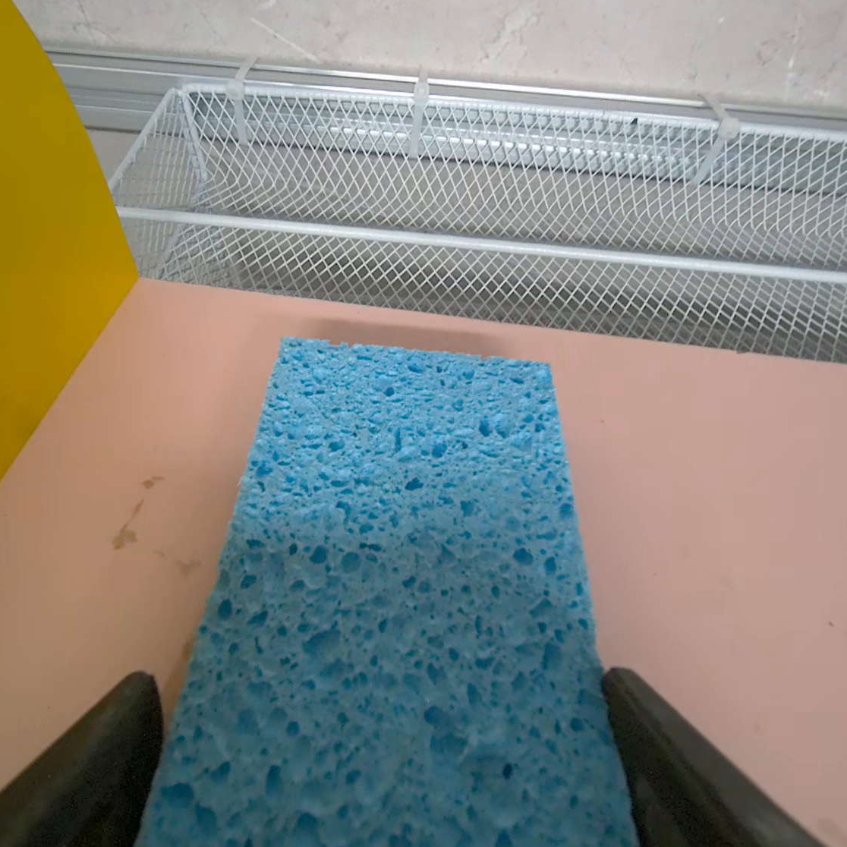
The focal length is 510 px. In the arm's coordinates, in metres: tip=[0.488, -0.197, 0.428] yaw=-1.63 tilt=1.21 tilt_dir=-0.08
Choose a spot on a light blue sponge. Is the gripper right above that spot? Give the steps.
Light blue sponge: pixel (402, 536)
Going straight down, the gripper lands at: (375, 711)
Error right in the image ≈ 0.005 m
Error up in the image ≈ 0.028 m
Image right, in the arm's axes = (cos(yaw), sin(yaw)) = (cos(-1.63), sin(-1.63)) = (-0.059, -0.998)
Image up, in the arm's axes = (-sin(yaw), cos(yaw)) = (0.998, -0.059)
Move = error right × image right + error up × image up = 0.005 × (-0.059, -0.998) + 0.028 × (0.998, -0.059) = (0.028, -0.007) m
New position = tip + move = (0.488, -0.197) + (0.028, -0.007) = (0.516, -0.204) m
Distance to move = √(0.028² + (-0.007)²) = 0.029 m
Lined up (within 0.02 m)? 0.029 ≥ 0.02, so no
